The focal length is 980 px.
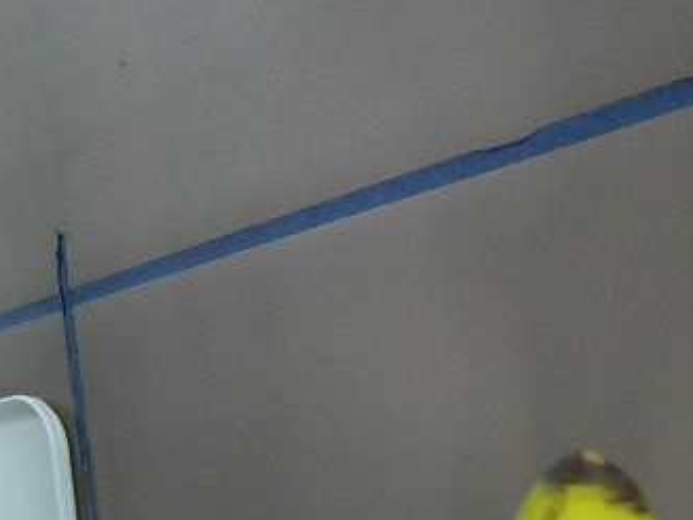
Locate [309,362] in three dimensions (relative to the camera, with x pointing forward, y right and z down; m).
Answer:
(0.443, -0.016, 0.046)

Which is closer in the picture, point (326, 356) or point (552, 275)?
point (552, 275)

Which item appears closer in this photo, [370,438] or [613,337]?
[613,337]

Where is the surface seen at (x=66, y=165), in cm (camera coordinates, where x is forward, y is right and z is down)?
(57.3, -15.4, -5.1)

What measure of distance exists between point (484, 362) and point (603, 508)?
0.249 m

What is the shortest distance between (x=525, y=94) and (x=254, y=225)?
0.155 meters

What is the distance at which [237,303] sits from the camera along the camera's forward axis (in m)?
0.476

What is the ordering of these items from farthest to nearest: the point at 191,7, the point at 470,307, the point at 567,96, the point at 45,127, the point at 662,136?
1. the point at 45,127
2. the point at 191,7
3. the point at 470,307
4. the point at 567,96
5. the point at 662,136

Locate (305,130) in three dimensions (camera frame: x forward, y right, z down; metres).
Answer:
(0.448, -0.018, -0.058)

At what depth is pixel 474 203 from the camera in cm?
38.4

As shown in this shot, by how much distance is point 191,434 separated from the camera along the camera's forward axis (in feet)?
1.632

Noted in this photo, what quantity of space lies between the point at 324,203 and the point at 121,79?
163mm

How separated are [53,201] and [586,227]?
0.342 m

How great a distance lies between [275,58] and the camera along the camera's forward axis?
18.18 inches

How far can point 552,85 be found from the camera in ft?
1.187

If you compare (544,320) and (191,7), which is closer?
(544,320)

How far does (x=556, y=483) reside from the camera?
13.7cm

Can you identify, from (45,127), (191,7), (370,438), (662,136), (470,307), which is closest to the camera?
(662,136)

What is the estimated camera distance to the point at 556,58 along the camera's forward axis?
1.186 feet

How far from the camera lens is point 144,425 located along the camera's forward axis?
0.522 meters

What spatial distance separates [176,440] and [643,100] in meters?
0.293

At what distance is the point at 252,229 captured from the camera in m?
0.470
